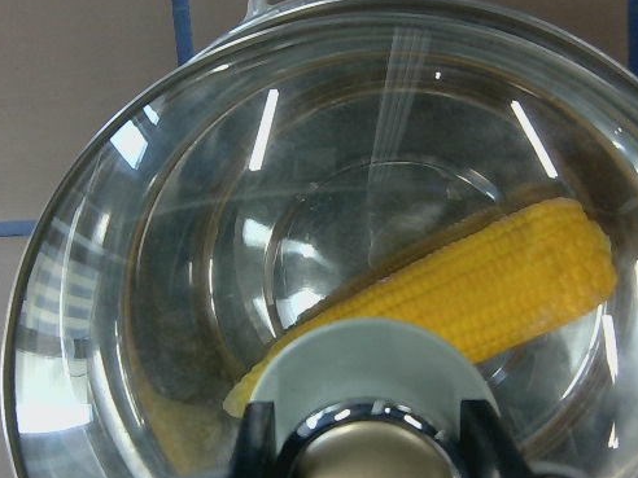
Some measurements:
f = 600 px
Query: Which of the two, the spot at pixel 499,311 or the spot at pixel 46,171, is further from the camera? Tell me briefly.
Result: Probably the spot at pixel 46,171.
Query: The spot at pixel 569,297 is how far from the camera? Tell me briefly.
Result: The depth is 22.6 cm.
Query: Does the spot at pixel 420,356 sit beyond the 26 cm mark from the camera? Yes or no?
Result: No
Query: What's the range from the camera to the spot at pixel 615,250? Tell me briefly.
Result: Maybe 22.5 cm.
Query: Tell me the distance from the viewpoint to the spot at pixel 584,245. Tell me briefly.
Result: The spot at pixel 584,245 sits about 22.4 cm away.
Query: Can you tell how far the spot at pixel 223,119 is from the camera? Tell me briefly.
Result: 22.2 cm from the camera.
